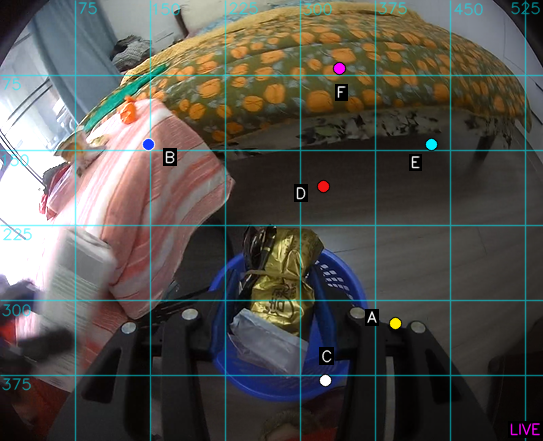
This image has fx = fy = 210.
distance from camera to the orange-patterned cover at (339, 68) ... 313 mm
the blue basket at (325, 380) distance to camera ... 232 mm
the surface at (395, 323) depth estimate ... 421 mm
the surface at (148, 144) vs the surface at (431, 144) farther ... The surface at (431, 144)
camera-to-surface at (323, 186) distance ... 671 mm
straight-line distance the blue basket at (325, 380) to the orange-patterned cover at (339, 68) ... 544 mm
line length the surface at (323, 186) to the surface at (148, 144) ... 559 mm
